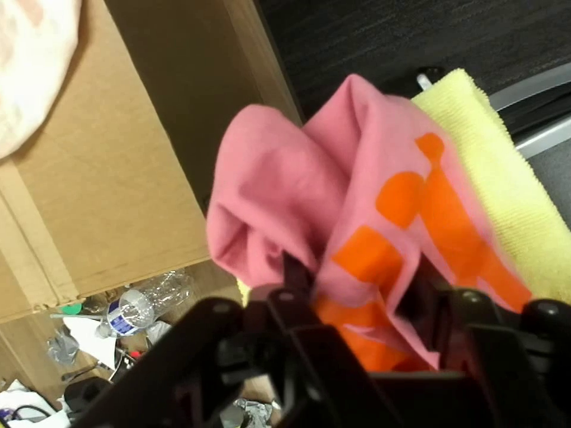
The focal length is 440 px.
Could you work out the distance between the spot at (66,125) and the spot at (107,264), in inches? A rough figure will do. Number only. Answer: 5
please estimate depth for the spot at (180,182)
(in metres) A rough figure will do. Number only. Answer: 0.34
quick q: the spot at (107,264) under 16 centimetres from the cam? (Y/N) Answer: N
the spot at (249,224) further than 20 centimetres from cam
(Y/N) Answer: N
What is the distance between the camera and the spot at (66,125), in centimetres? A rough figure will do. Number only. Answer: 34
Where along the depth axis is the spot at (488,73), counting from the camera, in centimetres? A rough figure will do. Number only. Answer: 115
